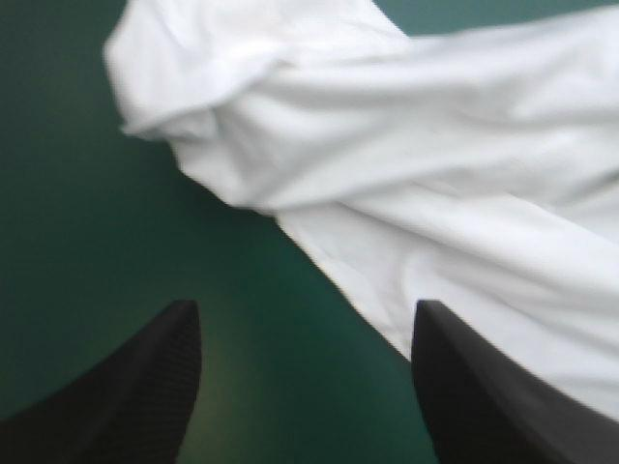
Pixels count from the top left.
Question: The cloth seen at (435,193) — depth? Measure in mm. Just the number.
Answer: 250

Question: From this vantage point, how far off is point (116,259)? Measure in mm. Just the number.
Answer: 269

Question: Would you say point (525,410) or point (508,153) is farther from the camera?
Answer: point (508,153)

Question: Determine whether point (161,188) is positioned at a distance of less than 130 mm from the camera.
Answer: no

